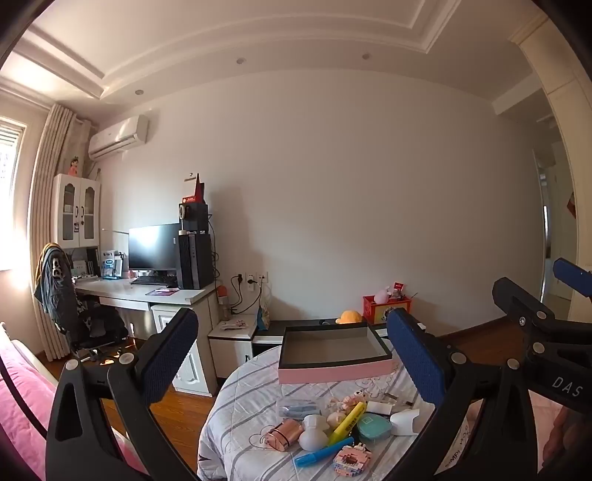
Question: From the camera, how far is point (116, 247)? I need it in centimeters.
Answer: 178.2cm

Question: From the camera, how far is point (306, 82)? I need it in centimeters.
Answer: 168.4cm

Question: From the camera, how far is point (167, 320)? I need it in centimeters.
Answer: 118.2cm

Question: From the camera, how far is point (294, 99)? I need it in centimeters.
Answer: 169.4cm

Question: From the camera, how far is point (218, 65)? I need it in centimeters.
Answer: 147.8cm

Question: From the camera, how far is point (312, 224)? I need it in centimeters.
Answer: 169.4cm

